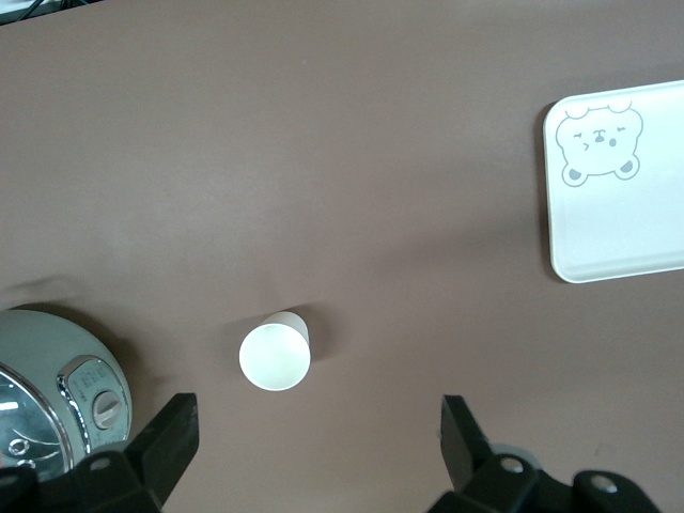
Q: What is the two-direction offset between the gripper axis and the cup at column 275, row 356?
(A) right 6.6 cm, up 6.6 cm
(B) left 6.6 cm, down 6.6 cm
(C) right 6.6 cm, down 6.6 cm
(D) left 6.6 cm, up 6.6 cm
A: (B) left 6.6 cm, down 6.6 cm
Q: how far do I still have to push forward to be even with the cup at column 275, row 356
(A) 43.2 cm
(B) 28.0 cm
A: (B) 28.0 cm
